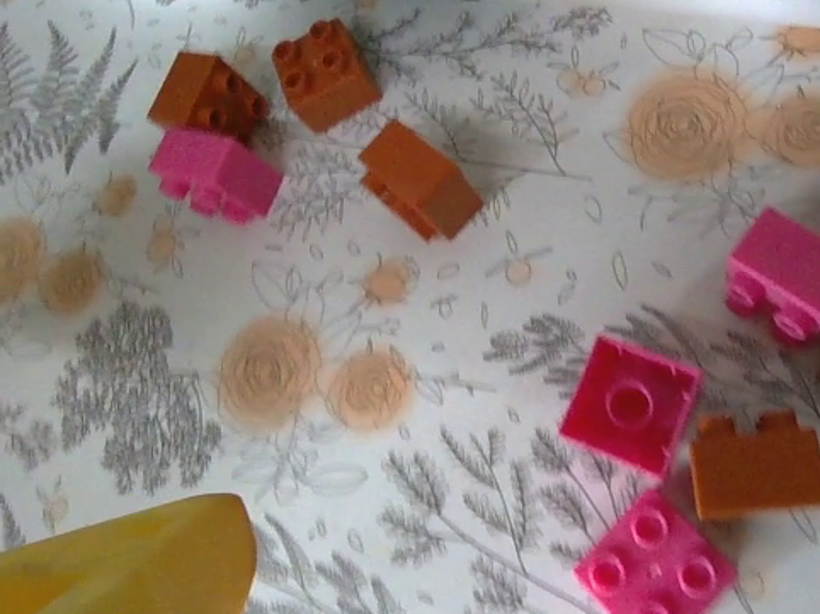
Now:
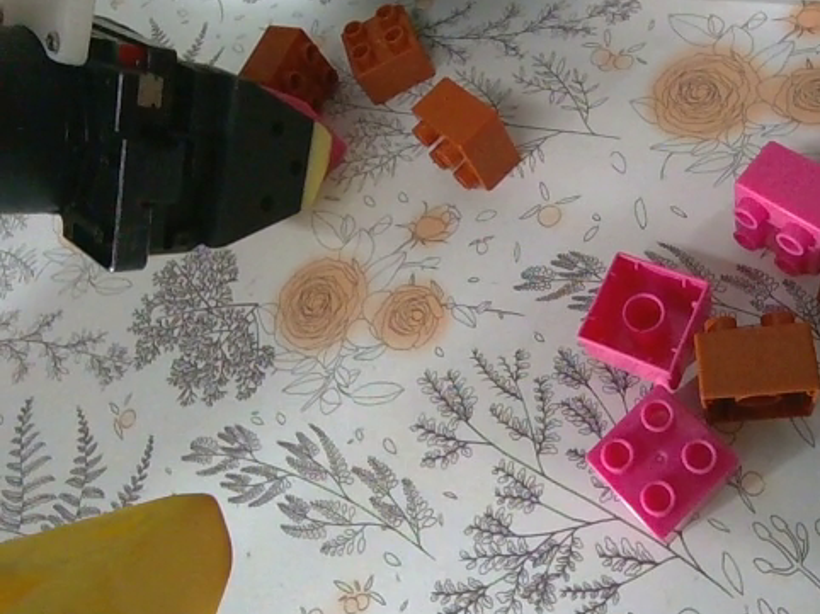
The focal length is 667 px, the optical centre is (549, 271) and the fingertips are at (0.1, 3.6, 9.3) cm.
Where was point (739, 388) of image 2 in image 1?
[739, 505]
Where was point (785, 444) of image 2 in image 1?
[785, 538]
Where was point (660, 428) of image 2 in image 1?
[653, 543]
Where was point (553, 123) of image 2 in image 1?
[518, 160]
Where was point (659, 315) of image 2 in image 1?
[647, 407]
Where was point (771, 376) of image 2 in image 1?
[774, 492]
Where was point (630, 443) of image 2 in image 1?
[621, 560]
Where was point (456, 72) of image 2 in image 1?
[406, 96]
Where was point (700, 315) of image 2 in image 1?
[692, 409]
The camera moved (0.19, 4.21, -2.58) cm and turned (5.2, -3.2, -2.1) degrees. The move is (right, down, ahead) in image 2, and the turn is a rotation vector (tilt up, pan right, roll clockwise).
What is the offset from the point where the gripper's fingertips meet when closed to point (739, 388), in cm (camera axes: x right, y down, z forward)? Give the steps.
Same point in image 1: (739, 505)
Lens distortion: small
With the camera's turn undone = (739, 505) rotated by (-5.2, 3.2, 2.1) degrees = (778, 588)
Disparity in y = 588 - 388 = 200 px
Pixels from centre = 588 - 271 = 317 px
Depth = (focal length * move down - pixels from centre * move ahead) / disparity = (667 * 4.21 - 317 * (-2.58)) / 200 = (2808.07 - (-817.86)) / 200 = 3625.93 / 200 = 18.1 cm
Right of the camera = (x - centre x) * depth / focal length = (739 - 549) * 18.1 / 667 = 5.2 cm
Down from the camera = (y - centre y) * depth / focal length = (388 - 271) * 18.1 / 667 = 3.2 cm
From the fingertips = (right, down, depth) - fingertips = (5.2, 3.2, 18.1) - (0.1, 3.6, 9.3) = (5.1, -0.4, 8.8) cm
Is that point where the fingertips would close? no
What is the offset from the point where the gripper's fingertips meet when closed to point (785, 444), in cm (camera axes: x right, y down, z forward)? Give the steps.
Same point in image 1: (785, 538)
Lens distortion: small
With the camera's turn undone = (785, 538) rotated by (-5.2, 3.2, 2.1) degrees = (827, 628)
Disparity in y = 628 - 444 = 184 px
Pixels from centre = 628 - 271 = 357 px
Depth = (focal length * move down - pixels from centre * move ahead) / disparity = (667 * 4.21 - 357 * (-2.58)) / 184 = (2808.07 - (-921.06)) / 184 = 3729.13 / 184 = 20.3 cm
Right of the camera = (x - centre x) * depth / focal length = (785 - 549) * 20.3 / 667 = 7.2 cm
Down from the camera = (y - centre y) * depth / focal length = (444 - 271) * 20.3 / 667 = 5.3 cm
From the fingertips = (right, down, depth) - fingertips = (7.2, 5.3, 20.3) - (0.1, 3.6, 9.3) = (7.1, 1.7, 11.0) cm
Is that point where the fingertips would close? no
